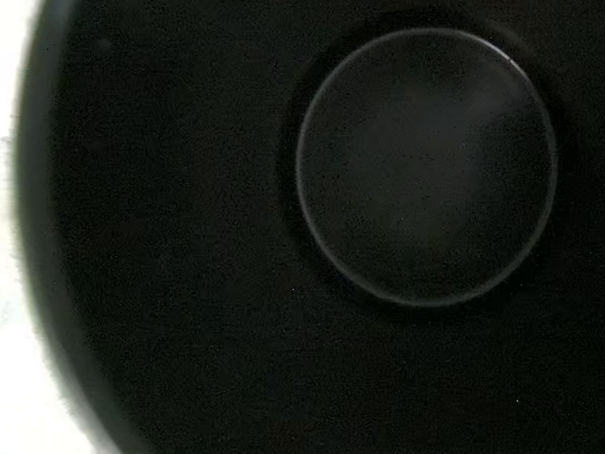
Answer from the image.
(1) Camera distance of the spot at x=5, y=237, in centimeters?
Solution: 19.8
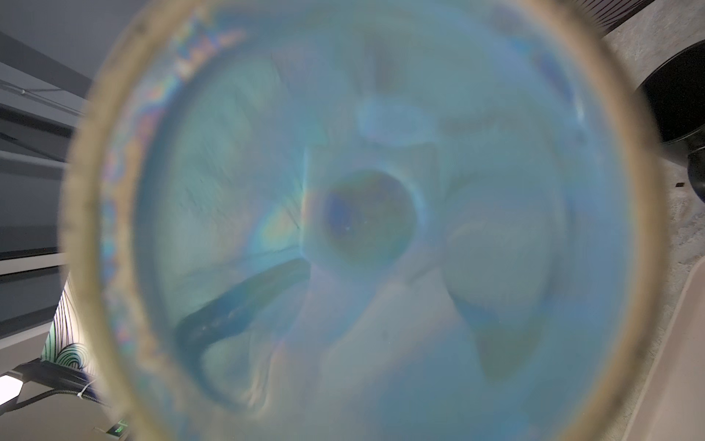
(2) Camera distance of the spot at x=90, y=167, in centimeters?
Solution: 11.5
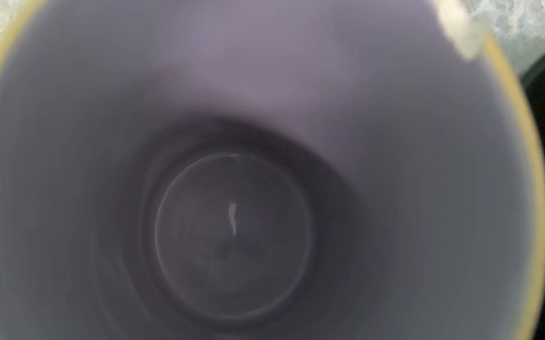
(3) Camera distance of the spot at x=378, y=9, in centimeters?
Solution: 6.0
